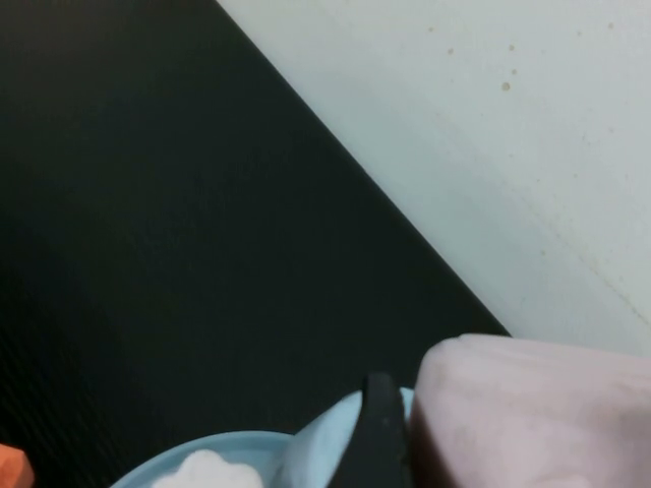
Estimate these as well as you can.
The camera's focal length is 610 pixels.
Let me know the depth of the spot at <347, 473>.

Approximately 79 mm.

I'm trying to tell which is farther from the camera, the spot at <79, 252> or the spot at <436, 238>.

My answer is the spot at <436, 238>.

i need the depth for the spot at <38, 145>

Roughly 341 mm from the viewpoint.

